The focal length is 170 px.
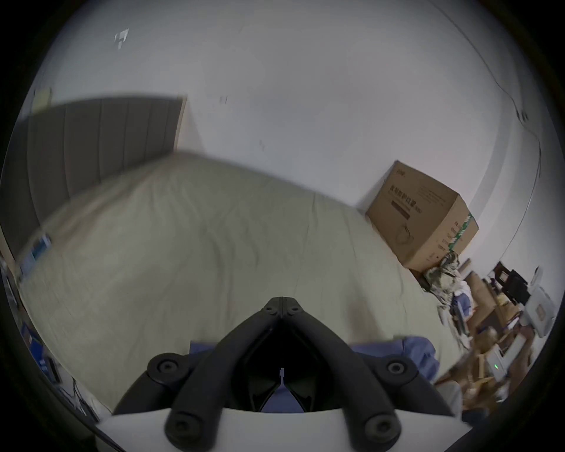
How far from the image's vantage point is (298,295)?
38.1 cm

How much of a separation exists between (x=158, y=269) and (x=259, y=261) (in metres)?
0.245

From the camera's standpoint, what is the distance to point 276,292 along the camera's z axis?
363mm

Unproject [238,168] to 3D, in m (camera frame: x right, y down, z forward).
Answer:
(-0.266, -0.348, 0.940)

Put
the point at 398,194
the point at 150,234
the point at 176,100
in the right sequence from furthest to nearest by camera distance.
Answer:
the point at 398,194
the point at 176,100
the point at 150,234

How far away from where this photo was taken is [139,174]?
51.9 cm

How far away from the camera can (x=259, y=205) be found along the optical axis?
0.657 metres

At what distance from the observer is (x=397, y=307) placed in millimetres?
467

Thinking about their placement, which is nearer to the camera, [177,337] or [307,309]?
[177,337]

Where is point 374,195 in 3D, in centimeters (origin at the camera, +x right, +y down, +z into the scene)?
(72.5, -24.4, 117.8)

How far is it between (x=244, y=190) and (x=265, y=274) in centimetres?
45.4

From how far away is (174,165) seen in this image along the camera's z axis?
69.4 cm

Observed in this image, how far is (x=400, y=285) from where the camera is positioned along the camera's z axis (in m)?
0.584

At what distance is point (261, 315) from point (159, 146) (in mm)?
1074

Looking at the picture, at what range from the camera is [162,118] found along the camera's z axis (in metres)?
0.626

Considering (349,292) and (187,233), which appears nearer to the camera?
(187,233)

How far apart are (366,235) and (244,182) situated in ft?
2.345

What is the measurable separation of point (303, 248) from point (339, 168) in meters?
0.778

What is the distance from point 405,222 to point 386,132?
2.081ft

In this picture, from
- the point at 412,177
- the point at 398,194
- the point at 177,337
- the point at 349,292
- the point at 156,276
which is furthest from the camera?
the point at 398,194

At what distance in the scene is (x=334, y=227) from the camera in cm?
76.3

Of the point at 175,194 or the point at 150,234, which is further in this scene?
the point at 175,194

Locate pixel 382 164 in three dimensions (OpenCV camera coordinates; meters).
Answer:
(0.729, -0.458, 1.030)
